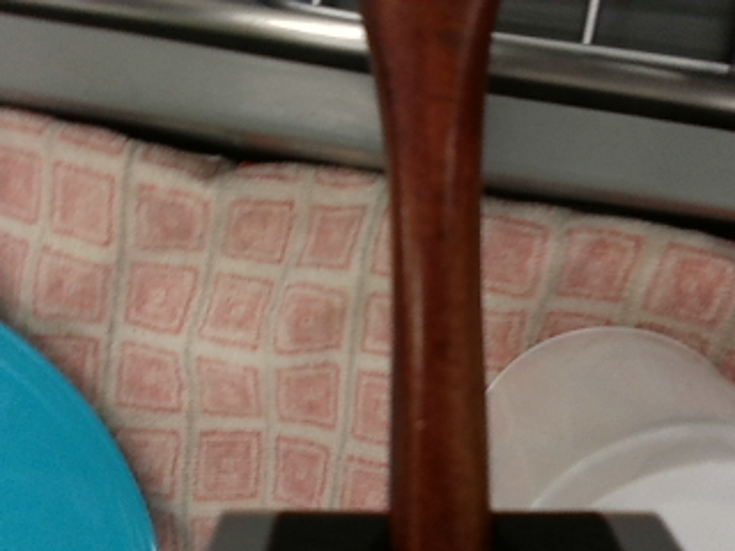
* **line length the surface at [164, 409] to the checked cloth at [230, 299] (mm):** 36
* **camera range to the checked cloth at [230, 299] (mm):** 183
* **range the surface at [72, 497] to the reddish-brown wooden spoon at [435, 276] (mm):** 148
* **depth to the surface at [141, 297] (mm):** 184
* **measured depth of the surface at [164, 409] (mm):** 189
* **foreground pick, the reddish-brown wooden spoon at [435, 276] vs the surface at [368, 122]:** reddish-brown wooden spoon at [435, 276]
